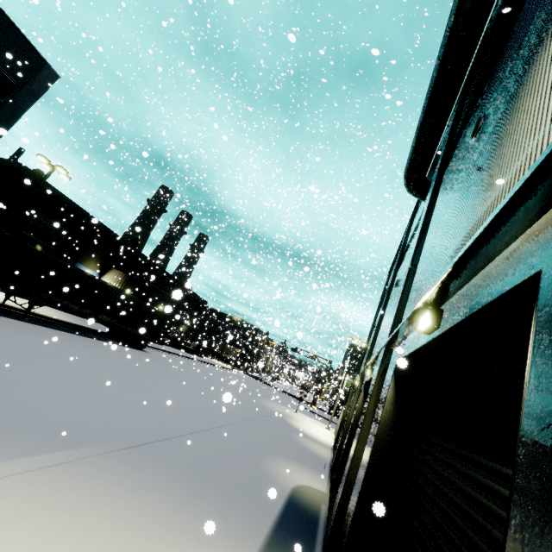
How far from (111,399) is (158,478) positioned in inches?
214

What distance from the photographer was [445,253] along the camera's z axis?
16.0 ft

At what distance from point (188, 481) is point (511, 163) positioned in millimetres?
8459

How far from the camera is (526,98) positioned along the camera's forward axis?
3.26 meters

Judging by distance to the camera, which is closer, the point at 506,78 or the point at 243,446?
the point at 506,78

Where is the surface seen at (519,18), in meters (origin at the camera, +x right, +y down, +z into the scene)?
(4.65, -4.91, 5.27)

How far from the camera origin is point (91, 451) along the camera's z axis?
5.92 meters

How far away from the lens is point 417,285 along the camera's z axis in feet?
22.5

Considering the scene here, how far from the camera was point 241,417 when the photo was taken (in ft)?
51.5

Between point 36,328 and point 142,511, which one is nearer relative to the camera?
point 142,511

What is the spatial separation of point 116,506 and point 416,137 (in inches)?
558

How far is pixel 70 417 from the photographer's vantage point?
7582mm

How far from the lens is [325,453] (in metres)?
16.7

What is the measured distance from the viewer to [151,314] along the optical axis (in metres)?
25.3

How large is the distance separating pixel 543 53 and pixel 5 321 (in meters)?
21.0

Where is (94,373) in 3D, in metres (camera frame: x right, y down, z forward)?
(-8.24, 4.40, 12.52)

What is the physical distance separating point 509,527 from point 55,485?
244 inches

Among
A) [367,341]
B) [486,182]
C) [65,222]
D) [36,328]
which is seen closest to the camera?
[486,182]

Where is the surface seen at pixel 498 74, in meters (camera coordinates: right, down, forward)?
(4.41, -3.98, 5.46)

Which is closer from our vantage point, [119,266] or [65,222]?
[65,222]

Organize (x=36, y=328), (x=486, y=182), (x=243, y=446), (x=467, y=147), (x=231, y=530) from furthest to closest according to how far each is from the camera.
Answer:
(x=36, y=328), (x=243, y=446), (x=467, y=147), (x=231, y=530), (x=486, y=182)

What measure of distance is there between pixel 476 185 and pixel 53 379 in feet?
43.4

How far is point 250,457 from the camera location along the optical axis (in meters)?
10.1
